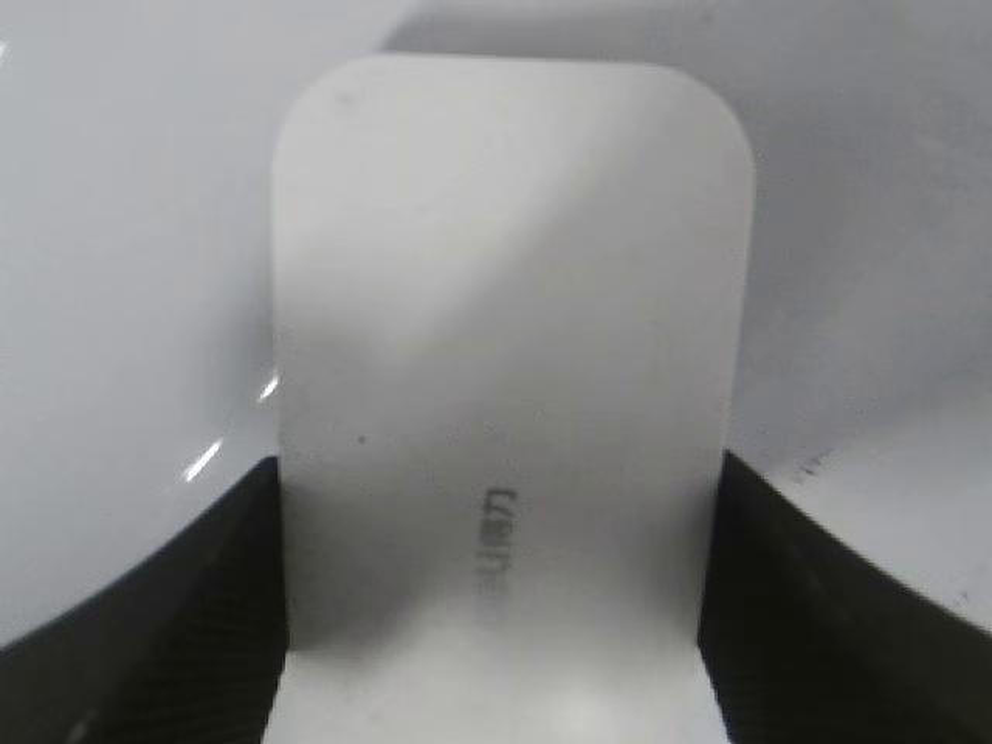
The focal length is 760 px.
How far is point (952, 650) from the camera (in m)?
0.069
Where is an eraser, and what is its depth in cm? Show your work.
Location: (506, 310)
Opposite edges: (281, 398), (727, 404)
Apparent span = √((727 - 281)² + (404 - 398)²) = 446 px
True span ≈ 6.3 cm
Depth = focal length · true span / apparent span = 760 · 6.3 / 446 = 10.7 cm
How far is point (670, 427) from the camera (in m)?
0.108
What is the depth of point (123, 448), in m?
0.155
